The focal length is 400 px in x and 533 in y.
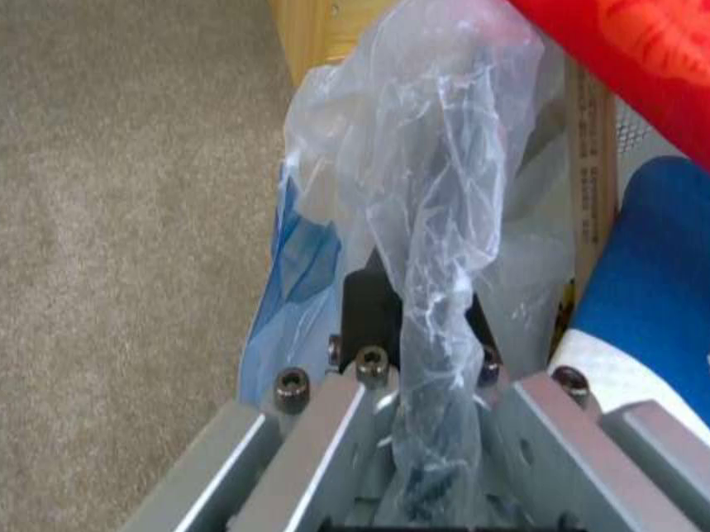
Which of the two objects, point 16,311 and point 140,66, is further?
point 140,66

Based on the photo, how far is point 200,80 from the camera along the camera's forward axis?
18.89 inches

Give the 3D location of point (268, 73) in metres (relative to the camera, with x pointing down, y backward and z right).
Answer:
(-0.183, -0.506, -0.109)

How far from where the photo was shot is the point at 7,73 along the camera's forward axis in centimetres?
42.7

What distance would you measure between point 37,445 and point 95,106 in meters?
0.267

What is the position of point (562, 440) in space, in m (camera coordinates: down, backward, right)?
(0.024, -0.073, 0.039)

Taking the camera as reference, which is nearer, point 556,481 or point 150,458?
point 556,481

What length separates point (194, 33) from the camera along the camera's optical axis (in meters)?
0.509

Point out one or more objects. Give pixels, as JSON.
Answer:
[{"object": "liner", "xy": [431, 215]}]

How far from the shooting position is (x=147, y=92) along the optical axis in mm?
456

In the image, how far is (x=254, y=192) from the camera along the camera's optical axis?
43.4 centimetres

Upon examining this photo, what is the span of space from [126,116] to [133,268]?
0.144 metres

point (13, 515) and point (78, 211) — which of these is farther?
point (78, 211)

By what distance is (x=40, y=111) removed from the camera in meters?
0.417

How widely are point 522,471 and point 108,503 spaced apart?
0.328m

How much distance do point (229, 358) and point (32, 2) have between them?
41.9cm

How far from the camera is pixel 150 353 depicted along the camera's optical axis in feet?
1.150

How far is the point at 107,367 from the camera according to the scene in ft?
1.112
